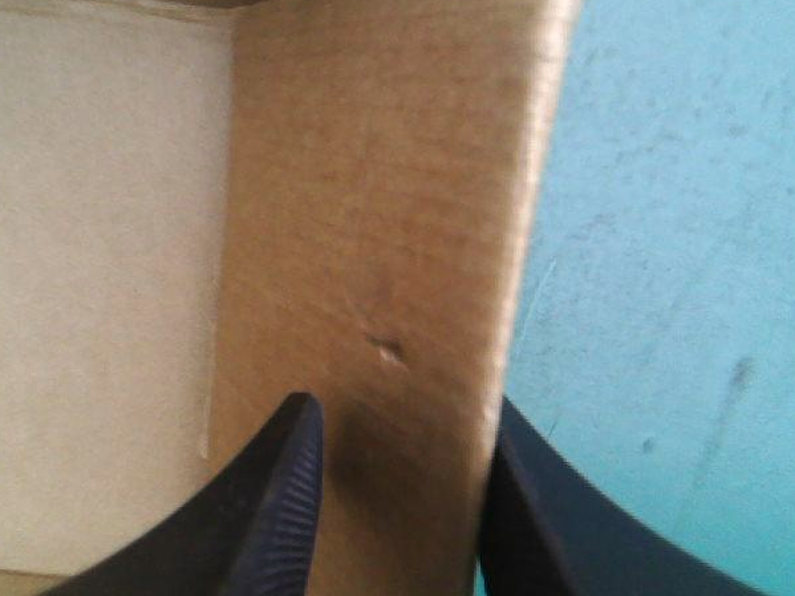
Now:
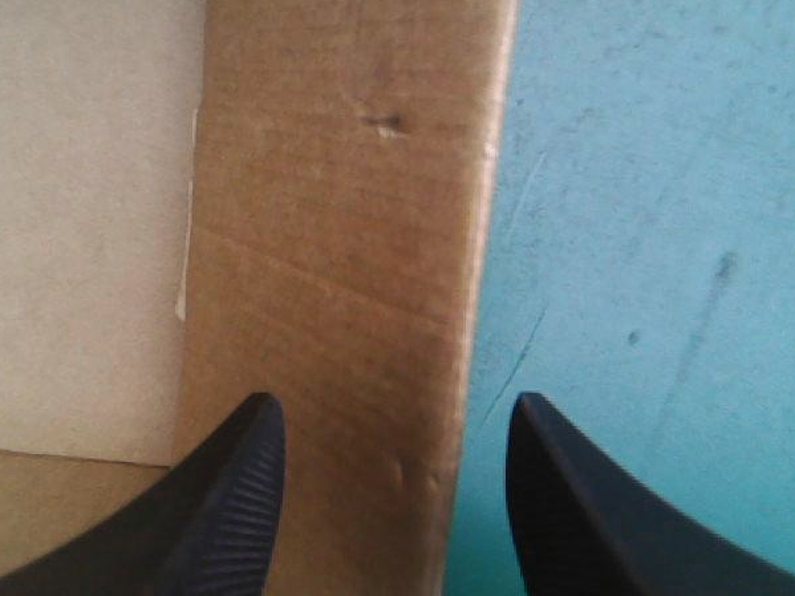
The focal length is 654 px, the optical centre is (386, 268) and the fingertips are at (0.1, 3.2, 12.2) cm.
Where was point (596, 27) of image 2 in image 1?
[607, 131]
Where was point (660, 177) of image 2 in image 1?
[673, 283]
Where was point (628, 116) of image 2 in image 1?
[640, 221]
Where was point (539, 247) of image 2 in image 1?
[550, 355]
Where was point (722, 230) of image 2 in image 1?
[738, 335]
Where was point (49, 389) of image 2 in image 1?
[59, 510]
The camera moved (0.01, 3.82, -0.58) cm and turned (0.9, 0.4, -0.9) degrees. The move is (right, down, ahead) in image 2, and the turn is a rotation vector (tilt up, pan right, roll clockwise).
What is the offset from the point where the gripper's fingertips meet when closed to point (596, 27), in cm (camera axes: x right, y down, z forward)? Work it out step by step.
In image 1: (607, 131)
Lens distortion: small
Corrected for the turn = (607, 131) rotated by (-0.9, -0.4, 0.9) degrees = (603, 145)
Parallax in y = 145 − 27 = 118 px
Pixels from centre = 145 − 268 = -123 px
Depth = (focal length × move down − pixels from centre × move ahead) ÷ parallax = (654 × 3.82 − (-123) × (-0.58)) ÷ 118 = (2498.28 − 71.34) ÷ 118 = 2426.94 ÷ 118 = 20.6 cm
Right of the camera = (x − centre x) × depth ÷ focal length = (596 − 386) × 20.6 ÷ 654 = 6.6 cm
Down from the camera = (y − centre y) × depth ÷ focal length = (27 − 268) × 20.6 ÷ 654 = -7.6 cm
From the fingertips = (right, down, depth) − fingertips = (6.6, -7.6, 20.6) − (0.1, 3.2, 12.2) = (6.5, -10.8, 8.4) cm
Would closing now pinch that exact spot? no
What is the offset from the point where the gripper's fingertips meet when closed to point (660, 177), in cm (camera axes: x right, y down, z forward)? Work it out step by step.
In image 1: (673, 283)
Lens distortion: small
Corrected for the turn = (673, 283) rotated by (-0.9, -0.4, 0.9) degrees = (667, 298)
Parallax in y = 298 − 177 = 121 px
Pixels from centre = 298 − 268 = 30 px
Depth = (focal length × move down − pixels from centre × move ahead) ÷ parallax = (654 × 3.82 − 30 × (-0.58)) ÷ 121 = (2498.28 − (-17.4)) ÷ 121 = 2515.68 ÷ 121 = 20.8 cm
Right of the camera = (x − centre x) × depth ÷ focal length = (660 − 386) × 20.8 ÷ 654 = 8.7 cm
Down from the camera = (y − centre y) × depth ÷ focal length = (177 − 268) × 20.8 ÷ 654 = -2.9 cm
From the fingertips = (right, down, depth) − fingertips = (8.7, -2.9, 20.8) − (0.1, 3.2, 12.2) = (8.6, -6.1, 8.6) cm
Would closing now pinch that exact spot? no
